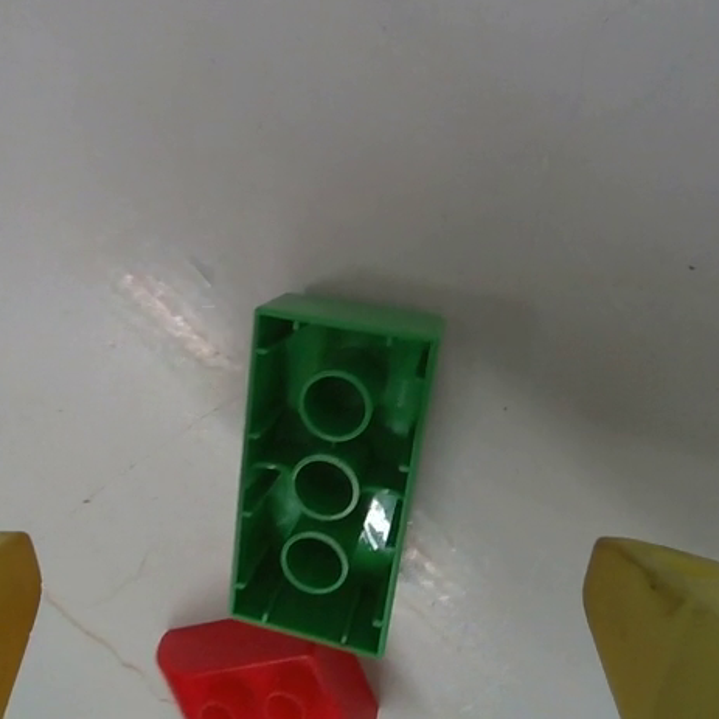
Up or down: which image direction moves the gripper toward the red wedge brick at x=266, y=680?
down

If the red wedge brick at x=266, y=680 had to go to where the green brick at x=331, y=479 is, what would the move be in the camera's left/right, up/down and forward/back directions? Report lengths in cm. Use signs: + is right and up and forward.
[1.3, 4.5, -1.1]

